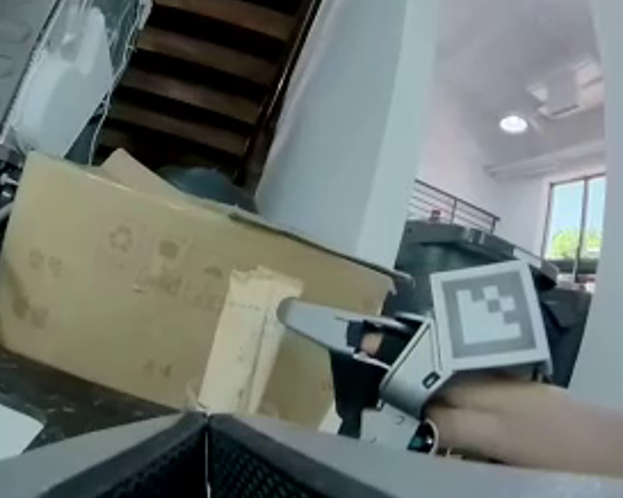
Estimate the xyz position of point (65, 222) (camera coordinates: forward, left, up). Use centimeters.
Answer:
(35.3, 30.2, 3.3)

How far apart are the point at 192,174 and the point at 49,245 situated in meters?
1.01

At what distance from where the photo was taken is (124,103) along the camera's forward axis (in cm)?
200.5

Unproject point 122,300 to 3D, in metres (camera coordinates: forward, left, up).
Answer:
(0.377, 0.229, -0.066)

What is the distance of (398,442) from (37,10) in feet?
3.36

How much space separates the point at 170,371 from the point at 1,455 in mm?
232

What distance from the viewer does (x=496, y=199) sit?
182.80 inches

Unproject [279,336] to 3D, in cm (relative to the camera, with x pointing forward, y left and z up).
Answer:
(32.8, 2.8, -8.4)

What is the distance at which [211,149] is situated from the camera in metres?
2.27

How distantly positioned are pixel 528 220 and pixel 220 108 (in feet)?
15.05

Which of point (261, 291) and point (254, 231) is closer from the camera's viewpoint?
point (261, 291)

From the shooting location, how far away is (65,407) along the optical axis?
29.5 cm

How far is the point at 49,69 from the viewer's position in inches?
23.58

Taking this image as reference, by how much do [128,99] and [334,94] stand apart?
157.6 cm

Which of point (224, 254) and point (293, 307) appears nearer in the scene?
point (293, 307)

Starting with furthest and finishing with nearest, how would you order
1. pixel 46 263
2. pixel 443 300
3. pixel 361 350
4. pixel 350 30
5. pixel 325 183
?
pixel 350 30
pixel 325 183
pixel 46 263
pixel 361 350
pixel 443 300

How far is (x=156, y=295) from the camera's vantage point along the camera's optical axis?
385mm

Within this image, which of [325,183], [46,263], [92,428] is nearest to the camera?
[92,428]

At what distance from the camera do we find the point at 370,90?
90.2 cm

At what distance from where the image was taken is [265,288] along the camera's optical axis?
1.063 feet

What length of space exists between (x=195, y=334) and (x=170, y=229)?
0.14 meters

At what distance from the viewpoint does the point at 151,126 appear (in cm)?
207.8
